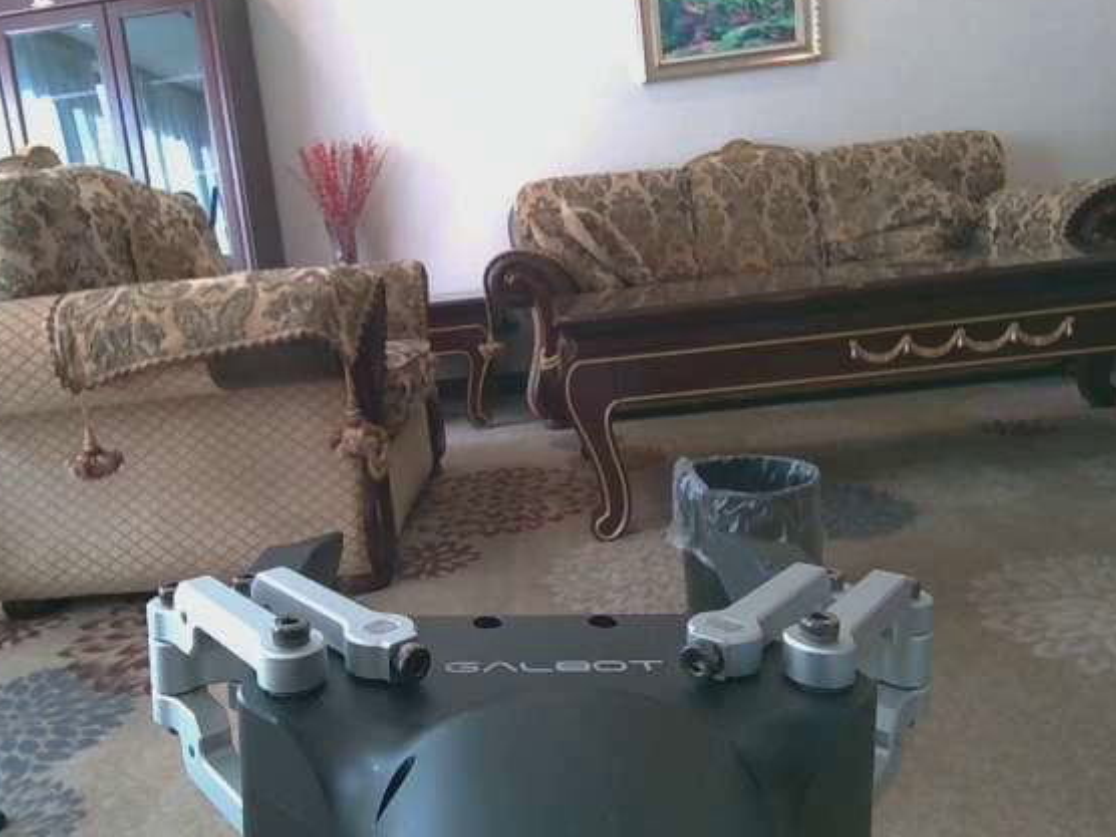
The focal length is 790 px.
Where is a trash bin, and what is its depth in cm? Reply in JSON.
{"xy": [745, 510], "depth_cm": 116.8}
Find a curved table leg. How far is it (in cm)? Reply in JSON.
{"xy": [1096, 386], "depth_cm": 233.8}
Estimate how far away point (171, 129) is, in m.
3.432
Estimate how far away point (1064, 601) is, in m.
1.265
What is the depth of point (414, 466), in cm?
208.2
